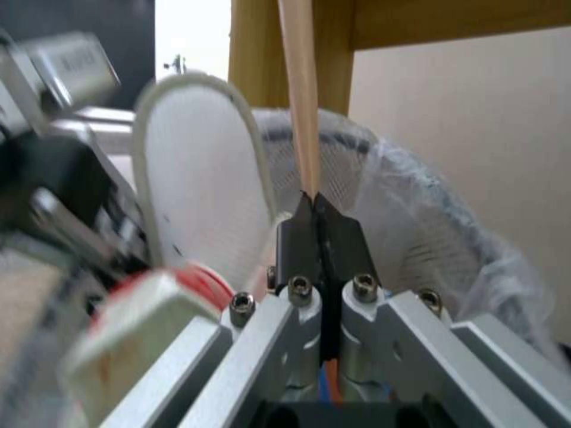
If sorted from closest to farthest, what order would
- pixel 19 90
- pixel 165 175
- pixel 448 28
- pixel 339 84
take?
pixel 19 90, pixel 165 175, pixel 448 28, pixel 339 84

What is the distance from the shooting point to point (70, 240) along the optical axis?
16.9 centimetres

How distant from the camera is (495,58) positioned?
2.428ft

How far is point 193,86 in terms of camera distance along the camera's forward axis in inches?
8.71

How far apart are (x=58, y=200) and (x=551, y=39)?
0.92 m

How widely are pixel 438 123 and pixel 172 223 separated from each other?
84.7cm

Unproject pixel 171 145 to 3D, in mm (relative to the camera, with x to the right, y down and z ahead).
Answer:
(-86, -38, 216)

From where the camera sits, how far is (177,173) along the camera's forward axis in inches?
8.60

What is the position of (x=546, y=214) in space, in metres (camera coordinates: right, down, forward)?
(0.611, -0.001, 0.688)

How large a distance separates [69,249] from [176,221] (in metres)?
0.07

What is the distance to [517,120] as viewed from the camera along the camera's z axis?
0.71m

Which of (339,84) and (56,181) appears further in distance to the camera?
(339,84)

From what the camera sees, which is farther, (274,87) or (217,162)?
(274,87)

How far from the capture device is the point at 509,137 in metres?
0.73

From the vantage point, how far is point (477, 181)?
787 millimetres

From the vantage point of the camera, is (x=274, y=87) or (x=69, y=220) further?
(x=274, y=87)

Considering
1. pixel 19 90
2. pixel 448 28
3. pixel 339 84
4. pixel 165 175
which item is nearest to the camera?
pixel 19 90

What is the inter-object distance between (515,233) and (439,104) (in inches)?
12.87

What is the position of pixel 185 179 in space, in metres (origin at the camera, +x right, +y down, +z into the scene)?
(-0.077, -0.020, 0.221)

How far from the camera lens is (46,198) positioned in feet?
0.51

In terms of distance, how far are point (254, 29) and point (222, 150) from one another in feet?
1.49

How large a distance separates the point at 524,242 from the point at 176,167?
84.1 centimetres

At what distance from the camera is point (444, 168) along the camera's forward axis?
33.04 inches
